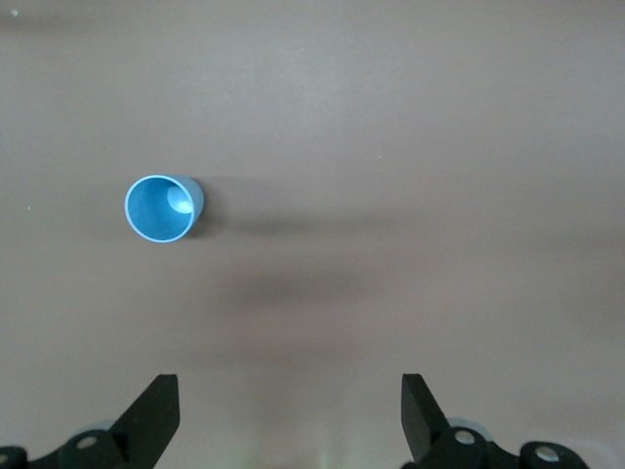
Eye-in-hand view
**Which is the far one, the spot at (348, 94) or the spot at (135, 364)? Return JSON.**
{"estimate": "spot at (135, 364)"}

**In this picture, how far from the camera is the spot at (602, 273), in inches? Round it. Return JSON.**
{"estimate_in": 22}

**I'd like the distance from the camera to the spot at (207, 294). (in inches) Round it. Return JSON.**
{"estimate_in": 21}

